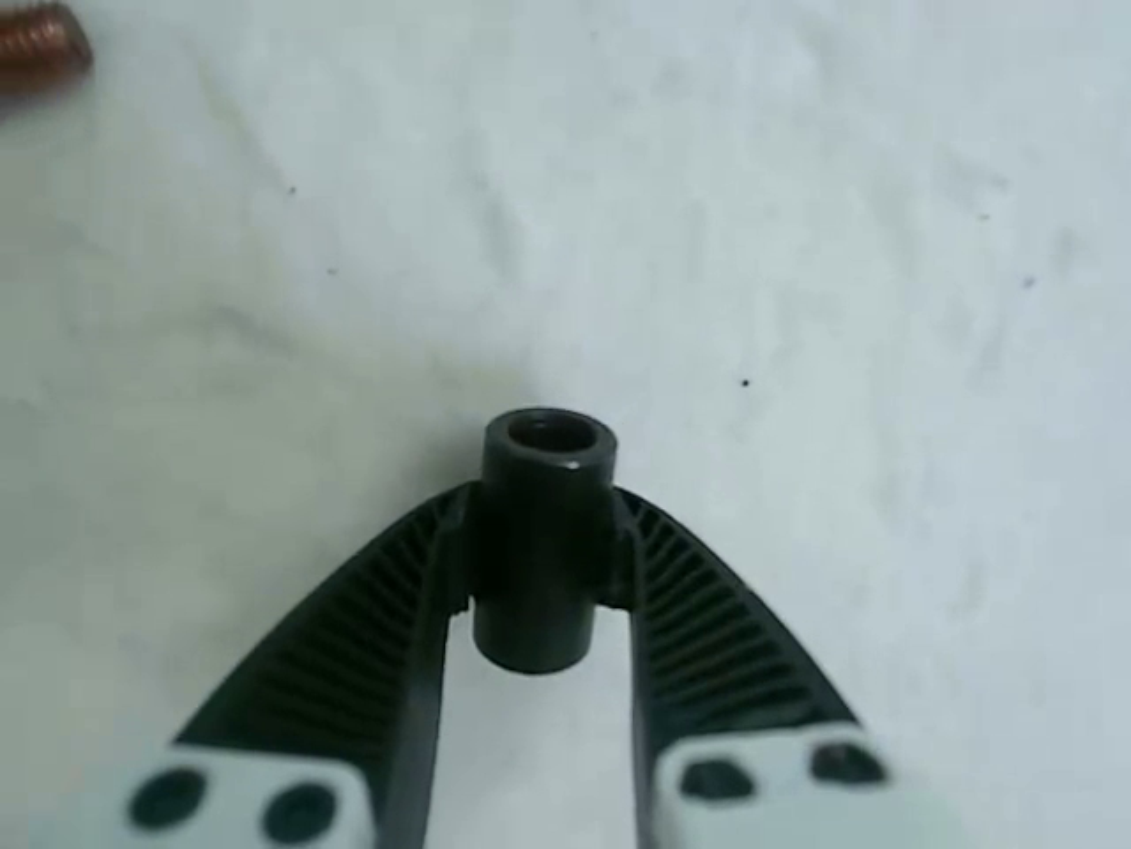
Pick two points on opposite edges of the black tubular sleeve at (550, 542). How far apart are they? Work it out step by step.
Physical size ~ 4.3 cm
Edges: (550, 409), (550, 673)
Size in pixels = 673 - 409 = 264 px
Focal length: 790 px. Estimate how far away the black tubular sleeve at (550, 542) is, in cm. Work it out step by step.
Depth = focal length * physical size / size in pixels = 790 * 4.3 / 264 = 12.9 cm
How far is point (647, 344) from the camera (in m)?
0.15
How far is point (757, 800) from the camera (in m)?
0.08
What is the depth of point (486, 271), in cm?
13.8
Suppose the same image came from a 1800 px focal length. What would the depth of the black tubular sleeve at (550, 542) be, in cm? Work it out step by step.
Depth = focal length * physical size / size in pixels = 1800 * 4.3 / 264 = 29.3 cm
